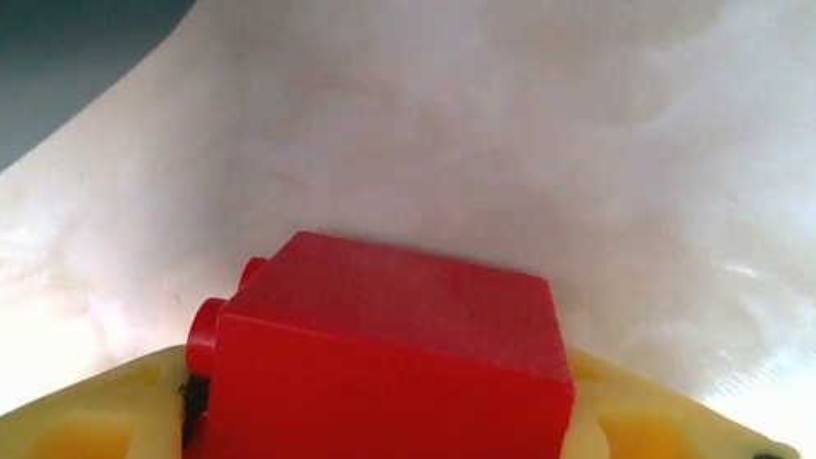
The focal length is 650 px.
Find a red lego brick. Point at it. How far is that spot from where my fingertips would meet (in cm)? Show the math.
Where the fingertips would meet: at (359, 384), depth: about 9.3 cm
Red lego brick: at (393, 388), depth: about 6.9 cm
Forward = object depth - fingertip depth = 6.9 - 9.3 = -2.4 cm
Right of the fingertips: about 0.3 cm
Down from the fingertips: about -0.9 cm
Distance = sqrt(forward^2 + right^2 + down^2) = sqrt((-2.4)^2 + 0.3^2 + (-0.9)^2) = 2.6 cm
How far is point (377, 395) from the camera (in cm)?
6.9
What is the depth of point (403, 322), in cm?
7.4
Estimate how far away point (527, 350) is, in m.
0.072
